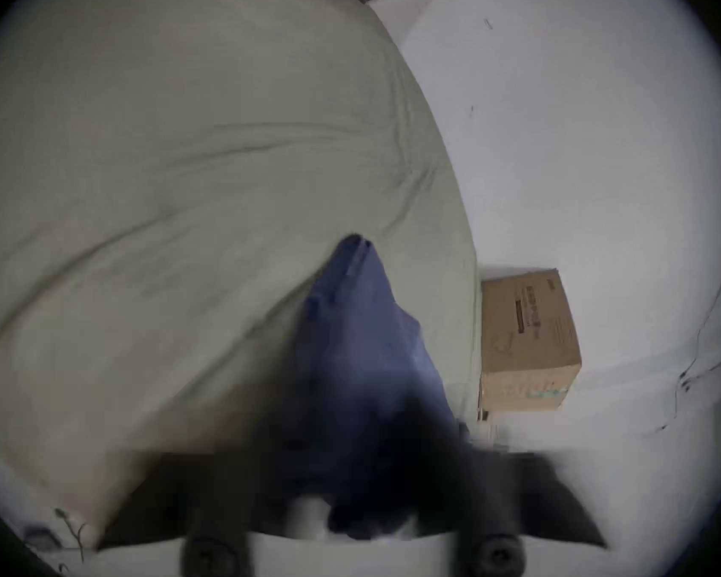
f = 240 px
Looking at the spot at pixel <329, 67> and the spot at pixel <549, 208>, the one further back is the spot at pixel <549, 208>.
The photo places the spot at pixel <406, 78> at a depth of 55 cm.
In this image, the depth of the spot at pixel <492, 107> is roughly 70 cm.
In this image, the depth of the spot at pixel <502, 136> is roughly 78 cm.
